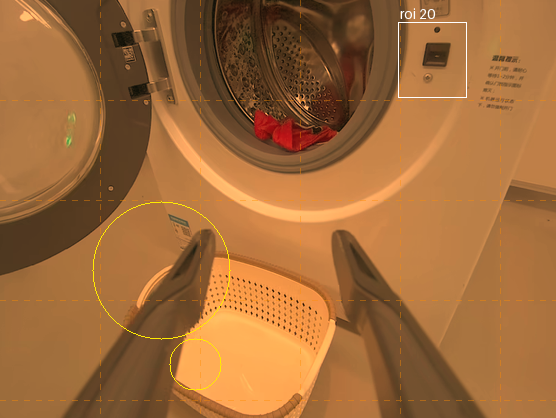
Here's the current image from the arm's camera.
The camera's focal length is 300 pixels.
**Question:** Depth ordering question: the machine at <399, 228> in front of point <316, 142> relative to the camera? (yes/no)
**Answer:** yes

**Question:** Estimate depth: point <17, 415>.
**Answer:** 16.7 inches

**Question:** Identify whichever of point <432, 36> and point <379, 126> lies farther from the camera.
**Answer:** point <379, 126>

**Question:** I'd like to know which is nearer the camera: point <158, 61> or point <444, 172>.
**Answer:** point <444, 172>

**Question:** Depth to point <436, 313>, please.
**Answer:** 16.5 inches

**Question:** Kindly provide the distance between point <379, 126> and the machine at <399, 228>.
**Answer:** 5.0 inches

